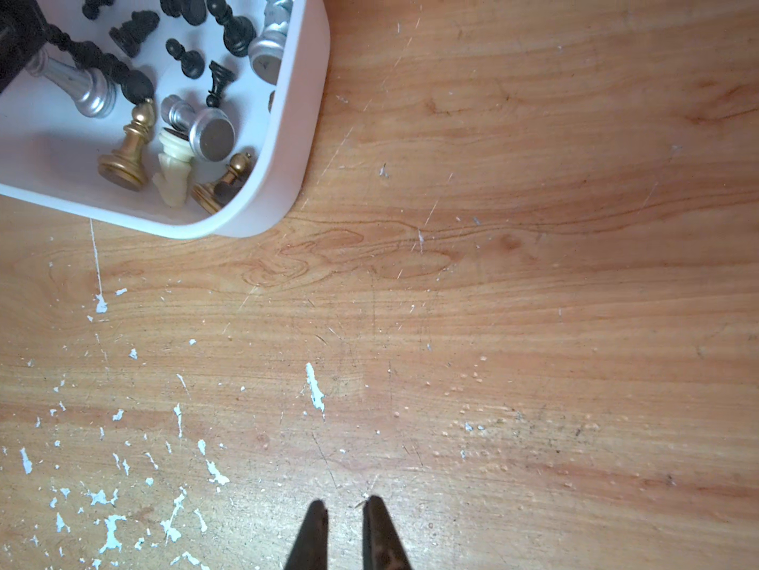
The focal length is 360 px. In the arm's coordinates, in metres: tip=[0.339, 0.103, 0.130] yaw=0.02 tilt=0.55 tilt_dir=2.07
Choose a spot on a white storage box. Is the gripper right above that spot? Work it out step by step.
White storage box: at (32, 150)
Where the gripper would land: (404, 411)
Offset right in the image ~ -0.276 m
Offset up in the image ~ 0.167 m
Image right, in the arm's axes = (cos(yaw), sin(yaw)) = (cos(0.02), sin(0.02)) = (1.000, 0.020)
Image up, in the arm's axes = (-sin(yaw), cos(yaw)) = (-0.020, 1.000)
Move = offset right * image right + offset up * image up = -0.276 * (1.000, 0.020) + 0.167 * (-0.020, 1.000) = (-0.279, 0.161) m
New position = tip + move = (0.339, 0.103) + (-0.279, 0.161) = (0.060, 0.264) m
Length of the move = sqrt((-0.279)**2 + 0.161**2) = 0.322 m
Lined up (within 0.02 m)? 0.322 >= 0.02, so no
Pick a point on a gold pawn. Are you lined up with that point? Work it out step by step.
Gold pawn: at (121, 168)
Where the gripper would land: (404, 411)
Offset right in the image ~ -0.178 m
Offset up in the image ~ 0.140 m
Image right, in the arm's axes = (cos(yaw), sin(yaw)) = (cos(0.02), sin(0.02)) = (1.000, 0.020)
Image up, in the arm's axes = (-sin(yaw), cos(yaw)) = (-0.020, 1.000)
Move = offset right * image right + offset up * image up = -0.178 * (1.000, 0.020) + 0.140 * (-0.020, 1.000) = (-0.181, 0.136) m
New position = tip + move = (0.339, 0.103) + (-0.181, 0.136) = (0.158, 0.239) m
Length of the move = sqrt((-0.181)**2 + 0.136**2) = 0.226 m
Lined up (within 0.02 m)? 0.226 >= 0.02, so no
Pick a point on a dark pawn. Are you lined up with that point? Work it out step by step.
Dark pawn: at (192, 61)
Where the gripper would land: (404, 411)
Offset right in the image ~ -0.132 m
Offset up in the image ~ 0.204 m
Image right, in the arm's axes = (cos(yaw), sin(yaw)) = (cos(0.02), sin(0.02)) = (1.000, 0.020)
Image up, in the arm's axes = (-sin(yaw), cos(yaw)) = (-0.020, 1.000)
Move = offset right * image right + offset up * image up = -0.132 * (1.000, 0.020) + 0.204 * (-0.020, 1.000) = (-0.136, 0.201) m
New position = tip + move = (0.339, 0.103) + (-0.136, 0.201) = (0.203, 0.304) m
Length of the move = sqrt((-0.136)**2 + 0.201**2) = 0.243 m
Lined up (within 0.02 m)? 0.243 >= 0.02, so no
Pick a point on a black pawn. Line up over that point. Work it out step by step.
Black pawn: at (238, 30)
Where the gripper would land: (404, 411)
Offset right in the image ~ -0.097 m
Offset up in the image ~ 0.212 m
Image right, in the arm's axes = (cos(yaw), sin(yaw)) = (cos(0.02), sin(0.02)) = (1.000, 0.020)
Image up, in the arm's axes = (-sin(yaw), cos(yaw)) = (-0.020, 1.000)
Move = offset right * image right + offset up * image up = -0.097 * (1.000, 0.020) + 0.212 * (-0.020, 1.000) = (-0.101, 0.210) m
New position = tip + move = (0.339, 0.103) + (-0.101, 0.210) = (0.238, 0.313) m
Length of the move = sqrt((-0.101)**2 + 0.210**2) = 0.233 m
Lined up before moving (within 0.02 m)? 0.233 >= 0.02, so no
